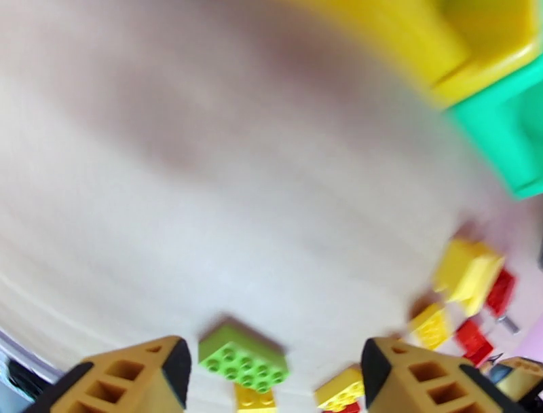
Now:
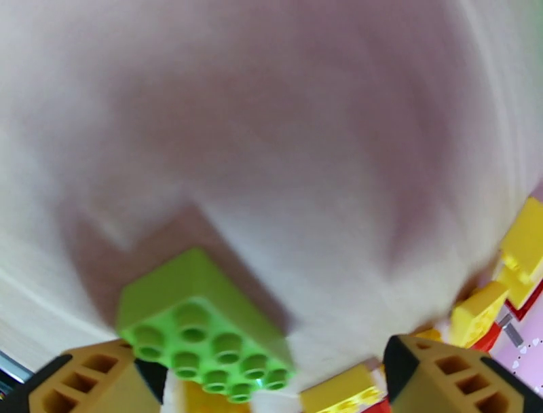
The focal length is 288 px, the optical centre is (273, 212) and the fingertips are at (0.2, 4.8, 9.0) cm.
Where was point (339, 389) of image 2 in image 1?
[336, 386]
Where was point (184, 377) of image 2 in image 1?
[231, 379]
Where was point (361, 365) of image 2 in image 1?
[349, 368]
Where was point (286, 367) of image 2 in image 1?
[281, 370]
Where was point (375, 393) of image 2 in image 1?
[360, 388]
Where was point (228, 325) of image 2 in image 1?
[245, 351]
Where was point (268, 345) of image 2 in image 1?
[270, 359]
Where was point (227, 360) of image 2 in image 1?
[246, 368]
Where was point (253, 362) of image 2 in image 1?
[261, 368]
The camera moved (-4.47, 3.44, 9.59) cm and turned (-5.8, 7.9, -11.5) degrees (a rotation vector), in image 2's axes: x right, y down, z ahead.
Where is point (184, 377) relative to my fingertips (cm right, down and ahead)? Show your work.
Same point in image 1: (231, 379)
Lens distortion: too large to triangulate
Estimated depth ≈ 7.6 cm
Right of the camera ≈ -2.8 cm
Down from the camera ≈ 5.2 cm
From the fingertips = (right, down, depth) − fingertips = (-2.8, 5.2, 7.6) − (0.2, 4.8, 9.0) = (-3.0, 0.4, -1.4) cm
Between the fingers? maybe
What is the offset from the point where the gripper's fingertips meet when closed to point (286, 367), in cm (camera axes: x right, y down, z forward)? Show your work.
Same point in image 1: (281, 370)
Lens distortion: too large to triangulate
Estimated depth ≈ 9.1 cm
Right of the camera ≈ 0.5 cm
Down from the camera ≈ 5.5 cm
From the fingertips = (right, down, depth) − fingertips = (0.5, 5.5, 9.1) − (0.2, 4.8, 9.0) = (0.3, 0.7, 0.1) cm
Between the fingers? yes
